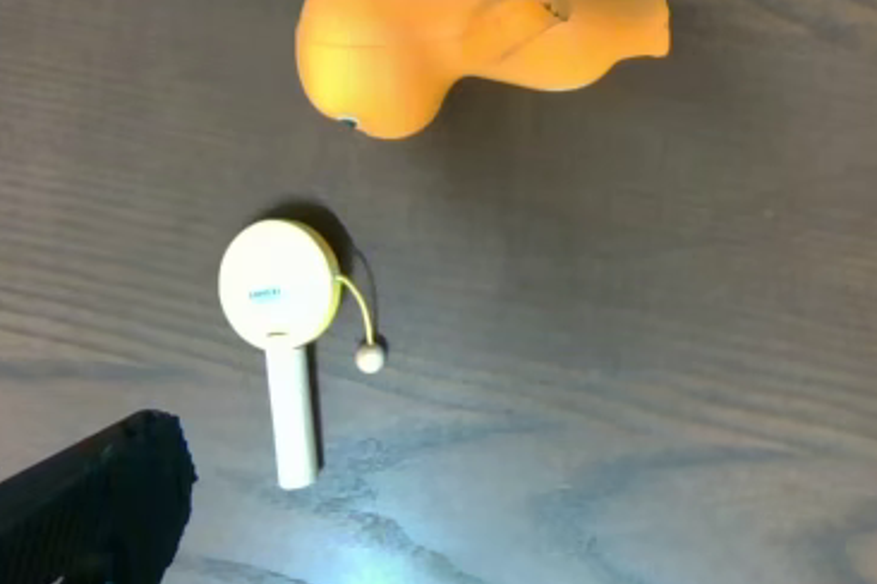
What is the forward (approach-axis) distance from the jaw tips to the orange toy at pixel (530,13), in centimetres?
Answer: 18.8 centimetres ahead.
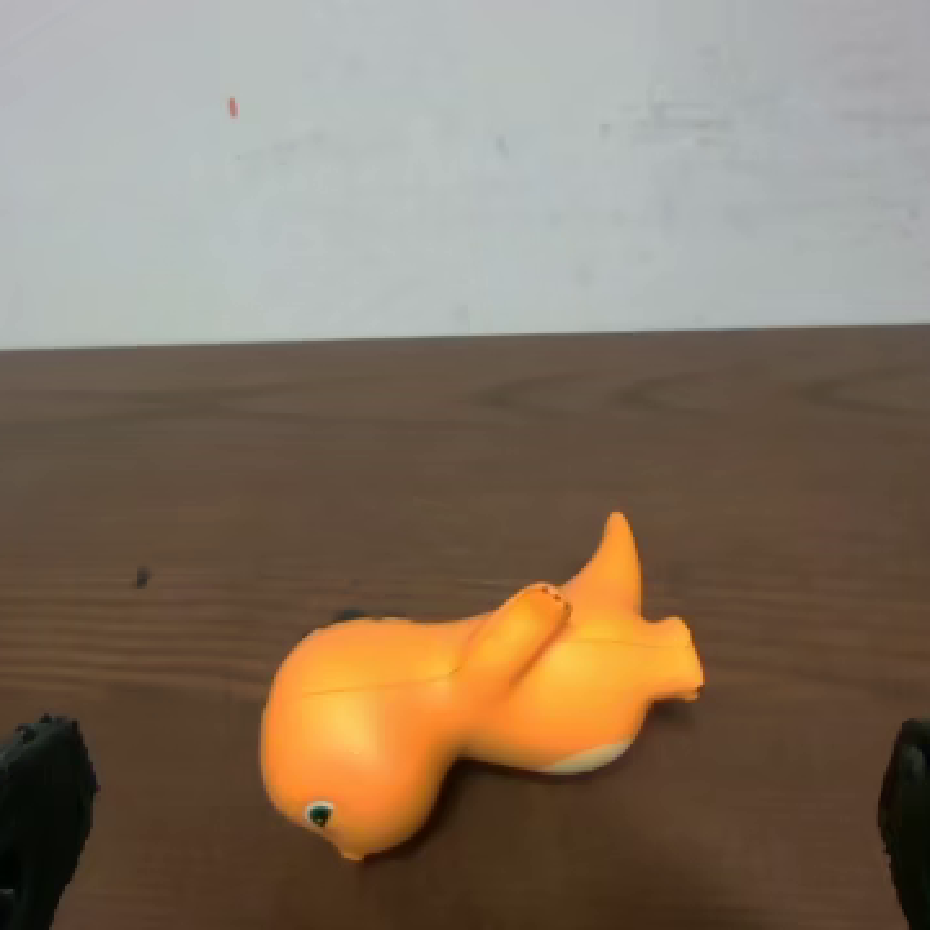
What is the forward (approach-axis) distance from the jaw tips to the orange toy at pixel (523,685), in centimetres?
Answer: 12.6 centimetres ahead.
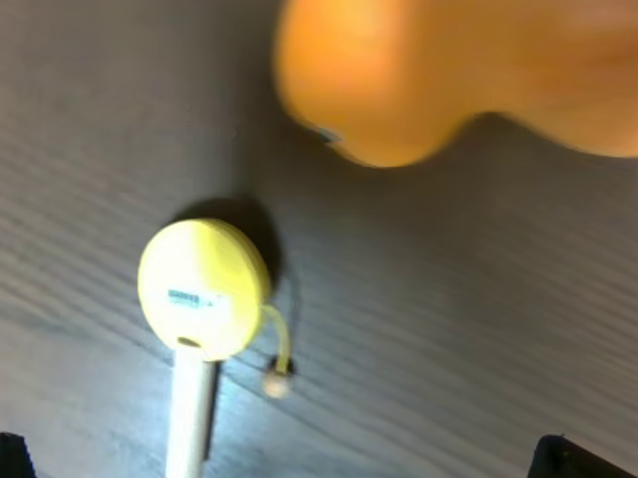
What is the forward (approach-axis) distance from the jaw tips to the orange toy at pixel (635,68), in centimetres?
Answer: 5.1 centimetres ahead.
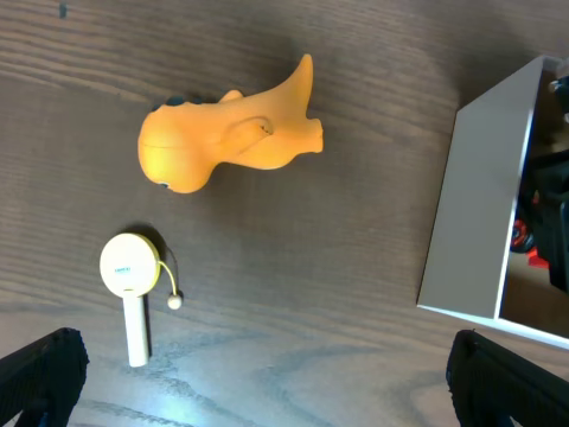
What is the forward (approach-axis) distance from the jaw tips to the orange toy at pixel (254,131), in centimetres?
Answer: 18.8 centimetres ahead.
